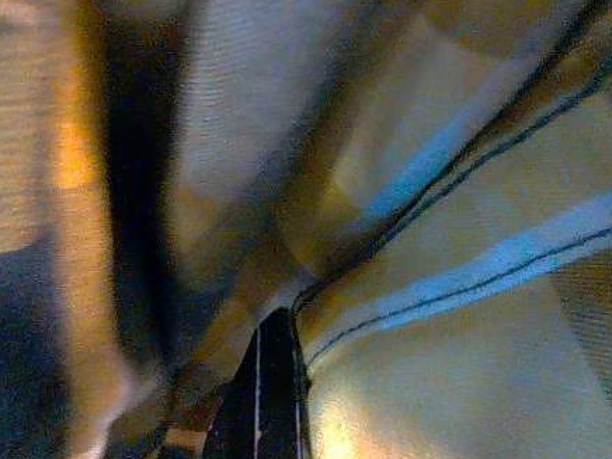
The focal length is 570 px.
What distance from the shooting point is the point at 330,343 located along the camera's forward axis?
0.283 ft

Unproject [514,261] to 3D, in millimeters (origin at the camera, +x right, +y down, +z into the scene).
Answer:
(27, 4, 74)

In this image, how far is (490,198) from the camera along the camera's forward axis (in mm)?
77

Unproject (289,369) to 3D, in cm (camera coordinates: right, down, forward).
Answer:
(-0.2, 2.0, 7.9)

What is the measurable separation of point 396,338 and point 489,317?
0.046 feet

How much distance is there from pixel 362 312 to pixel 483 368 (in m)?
0.021

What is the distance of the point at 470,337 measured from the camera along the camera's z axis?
76 mm

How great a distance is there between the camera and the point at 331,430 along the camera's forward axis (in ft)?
0.267

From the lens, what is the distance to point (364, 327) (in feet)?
0.287

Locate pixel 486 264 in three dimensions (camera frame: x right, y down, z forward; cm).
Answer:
(2.4, 0.5, 7.6)

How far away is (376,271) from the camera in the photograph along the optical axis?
8.8 cm

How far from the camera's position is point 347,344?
88 millimetres

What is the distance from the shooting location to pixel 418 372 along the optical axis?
7.9 cm

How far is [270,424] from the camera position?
0.247 ft
